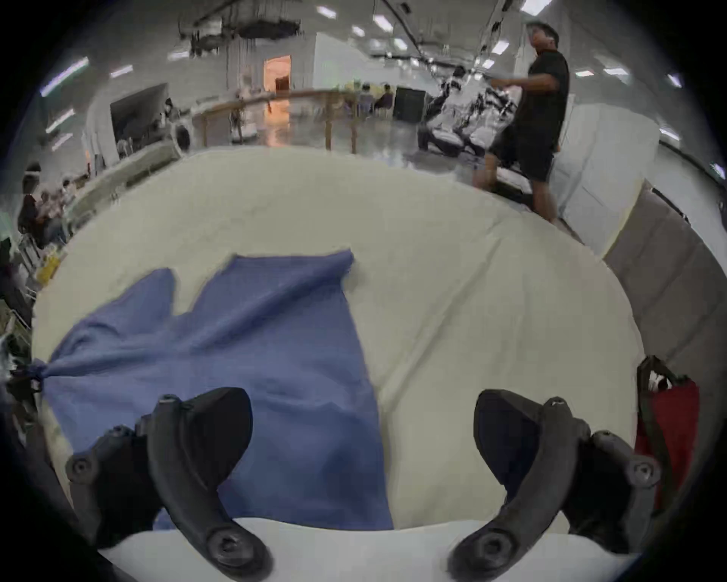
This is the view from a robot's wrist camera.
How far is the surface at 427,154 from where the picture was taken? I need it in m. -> About 2.702 metres
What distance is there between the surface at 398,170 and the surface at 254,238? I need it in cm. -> About 47.7 centimetres
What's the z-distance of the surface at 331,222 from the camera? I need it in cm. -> About 33.1 centimetres
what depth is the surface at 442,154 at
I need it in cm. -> About 264.9 centimetres
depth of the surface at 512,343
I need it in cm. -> About 21.0 centimetres
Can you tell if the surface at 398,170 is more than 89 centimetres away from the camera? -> No
